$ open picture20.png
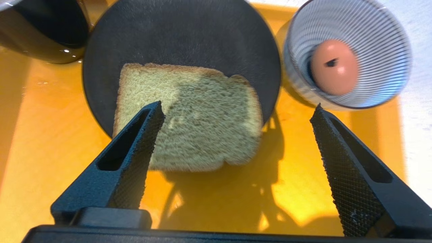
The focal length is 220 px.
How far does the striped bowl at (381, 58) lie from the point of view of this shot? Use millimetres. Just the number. 215
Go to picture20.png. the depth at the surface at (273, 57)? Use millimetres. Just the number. 230
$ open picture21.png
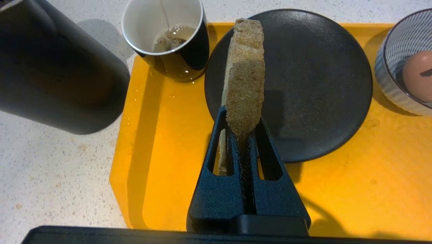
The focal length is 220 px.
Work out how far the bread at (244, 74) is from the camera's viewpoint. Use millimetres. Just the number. 96
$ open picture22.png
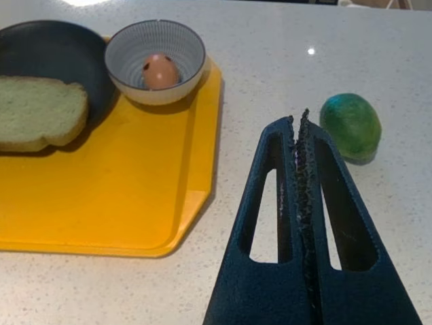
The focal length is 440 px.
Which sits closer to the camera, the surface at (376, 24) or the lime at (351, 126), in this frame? lime at (351, 126)
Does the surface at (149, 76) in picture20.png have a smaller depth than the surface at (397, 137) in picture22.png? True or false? True
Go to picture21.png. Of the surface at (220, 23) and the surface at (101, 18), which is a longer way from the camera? surface at (101, 18)
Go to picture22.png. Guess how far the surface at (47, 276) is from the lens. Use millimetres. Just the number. 442
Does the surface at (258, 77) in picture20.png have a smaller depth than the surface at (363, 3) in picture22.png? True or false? True
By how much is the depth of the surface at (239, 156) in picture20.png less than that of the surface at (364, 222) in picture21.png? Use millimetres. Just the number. 48
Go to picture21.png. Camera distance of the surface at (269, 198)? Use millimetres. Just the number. 75
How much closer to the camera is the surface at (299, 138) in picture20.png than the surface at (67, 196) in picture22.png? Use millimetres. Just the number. 246
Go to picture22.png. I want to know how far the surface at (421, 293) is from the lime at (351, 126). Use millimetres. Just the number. 187
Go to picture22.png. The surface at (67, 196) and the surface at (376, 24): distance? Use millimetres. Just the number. 489
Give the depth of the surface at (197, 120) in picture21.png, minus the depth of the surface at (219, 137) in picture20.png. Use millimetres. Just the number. 98
